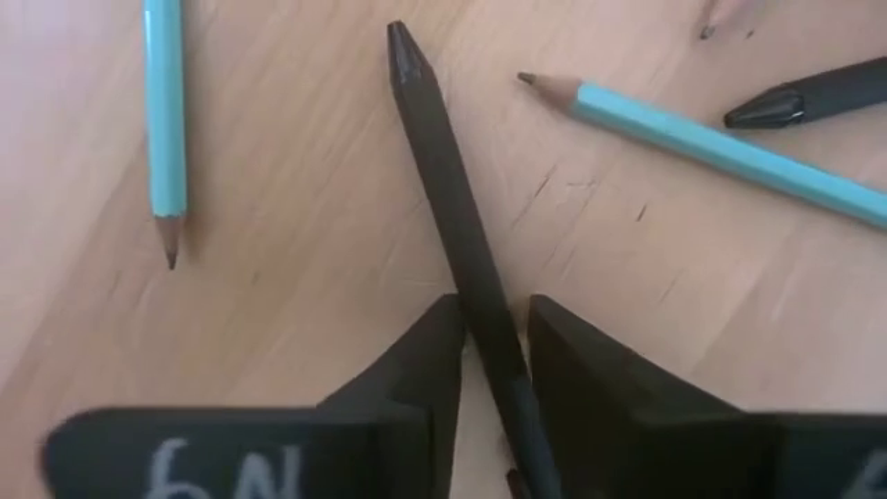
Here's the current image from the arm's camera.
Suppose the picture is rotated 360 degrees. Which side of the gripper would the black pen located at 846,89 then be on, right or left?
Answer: Right.
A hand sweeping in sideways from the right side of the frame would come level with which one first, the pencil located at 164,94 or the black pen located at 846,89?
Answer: The black pen.
